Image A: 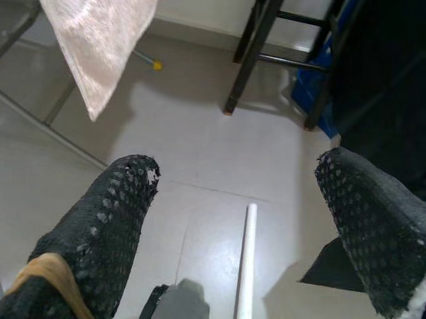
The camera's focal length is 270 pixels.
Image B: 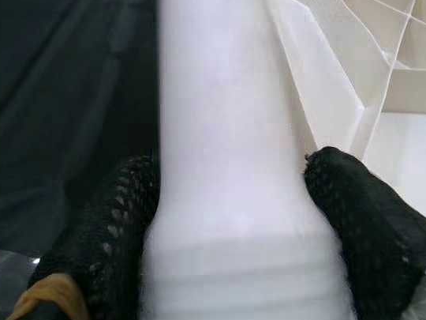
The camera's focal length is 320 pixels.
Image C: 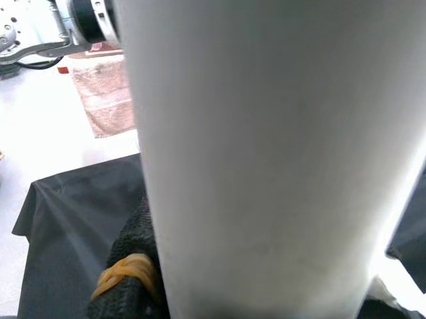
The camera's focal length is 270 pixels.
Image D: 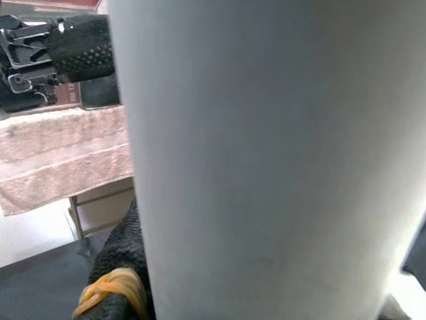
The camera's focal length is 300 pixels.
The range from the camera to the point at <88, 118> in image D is 0.72 meters.
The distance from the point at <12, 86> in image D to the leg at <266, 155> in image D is 0.19 meters.
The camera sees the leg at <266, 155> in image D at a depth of 0.04 meters.
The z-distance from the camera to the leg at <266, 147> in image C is 0.04 meters.
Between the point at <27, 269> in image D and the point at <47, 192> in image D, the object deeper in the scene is the point at <47, 192> in image D.
